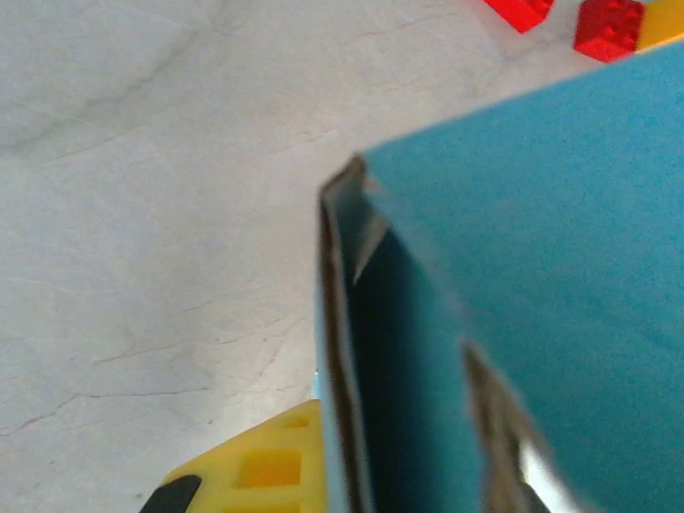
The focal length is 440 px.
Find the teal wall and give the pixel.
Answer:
(545,238)

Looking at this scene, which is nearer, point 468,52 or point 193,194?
point 193,194

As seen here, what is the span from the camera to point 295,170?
0.232m

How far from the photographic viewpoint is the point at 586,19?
0.280m

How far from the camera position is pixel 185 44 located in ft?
0.695

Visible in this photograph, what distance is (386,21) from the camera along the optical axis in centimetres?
24.4

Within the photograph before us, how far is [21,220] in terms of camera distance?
19.4 cm

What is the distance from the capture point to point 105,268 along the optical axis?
0.675 ft

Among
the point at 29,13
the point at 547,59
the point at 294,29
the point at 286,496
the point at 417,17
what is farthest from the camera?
the point at 547,59

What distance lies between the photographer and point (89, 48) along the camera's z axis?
0.199 metres

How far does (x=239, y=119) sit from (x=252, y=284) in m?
0.085

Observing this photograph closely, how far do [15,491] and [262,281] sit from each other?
14.9cm

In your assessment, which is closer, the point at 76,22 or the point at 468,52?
the point at 76,22

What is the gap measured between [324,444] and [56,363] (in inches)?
7.31

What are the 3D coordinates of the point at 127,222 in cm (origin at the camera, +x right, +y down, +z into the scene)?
(-10.3, -1.6, 20.8)

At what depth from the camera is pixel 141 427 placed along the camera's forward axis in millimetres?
214

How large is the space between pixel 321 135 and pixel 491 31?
0.128m

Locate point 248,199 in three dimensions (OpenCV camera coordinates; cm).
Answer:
(-4.8, -3.0, 22.6)
